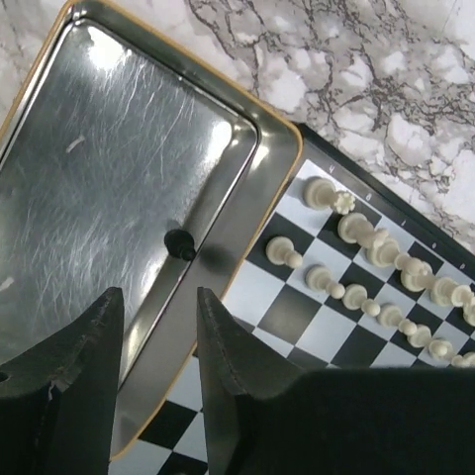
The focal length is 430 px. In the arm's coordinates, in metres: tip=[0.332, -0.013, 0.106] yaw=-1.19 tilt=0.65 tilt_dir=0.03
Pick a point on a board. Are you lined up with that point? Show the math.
Board: pixel (311, 332)
Where the gripper would land if lowered vertically: (122, 235)
Error right in the picture ≈ 0.113 m
Error up in the picture ≈ -0.066 m
Picture right, in the arm's axes = (cos(yaw), sin(yaw)) = (cos(-1.19), sin(-1.19)) = (0.372, -0.928)
Picture up, in the arm's axes = (-sin(yaw), cos(yaw)) = (0.928, 0.372)
Move = error right × picture right + error up × picture up = 0.113 × (0.372, -0.928) + (-0.066) × (0.928, 0.372) = (-0.019, -0.129) m
Target = tip + move = (0.332, -0.013) + (-0.019, -0.129) = (0.313, -0.142) m
Length of the move = √((-0.019)² + (-0.129)²) = 0.130 m
Lined up (within 0.02 m)? 0.130 ≥ 0.02, so no
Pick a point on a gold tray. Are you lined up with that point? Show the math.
Gold tray: pixel (54, 189)
Where the gripper would land if lowered vertically: (122, 235)
Error right in the picture ≈ -0.034 m
Error up in the picture ≈ 0.026 m
Picture right, in the arm's axes = (cos(yaw), sin(yaw)) = (cos(-1.19), sin(-1.19)) = (0.372, -0.928)
Picture up, in the arm's axes = (-sin(yaw), cos(yaw)) = (0.928, 0.372)
Move = error right × picture right + error up × picture up = -0.034 × (0.372, -0.928) + 0.026 × (0.928, 0.372) = (0.011, 0.041) m
Target = tip + move = (0.332, -0.013) + (0.011, 0.041) = (0.343, 0.028) m
Length of the move = √(0.011² + 0.041²) = 0.042 m
Lined up (within 0.02 m)? 0.042 ≥ 0.02, so no
